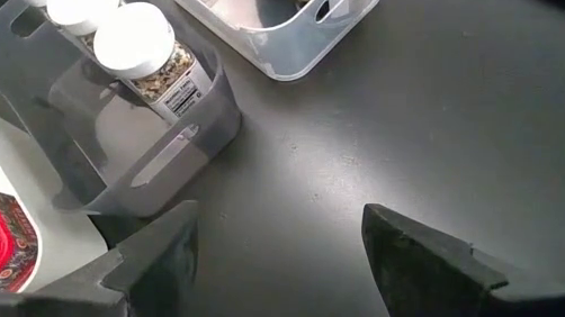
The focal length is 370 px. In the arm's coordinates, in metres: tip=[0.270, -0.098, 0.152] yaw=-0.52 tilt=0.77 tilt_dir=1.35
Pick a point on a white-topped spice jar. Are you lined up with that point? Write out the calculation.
White-topped spice jar: at (140, 52)
Spot straight below the gripper: (327, 265)
Error right in the image ≈ -0.084 m
Error up in the image ≈ 0.105 m
Image right, in the arm's axes = (cos(yaw), sin(yaw)) = (cos(-0.52), sin(-0.52)) = (0.868, -0.497)
Image up, in the arm's axes = (-sin(yaw), cos(yaw)) = (0.497, 0.868)
Move = error right · image right + error up · image up = -0.084 · (0.868, -0.497) + 0.105 · (0.497, 0.868) = (-0.021, 0.133) m
Target = tip + move = (0.270, -0.098) + (-0.021, 0.133) = (0.249, 0.035) m
Distance to move = √((-0.021)² + 0.133²) = 0.135 m
Lined up (within 0.02 m)? 0.135 ≥ 0.02, so no
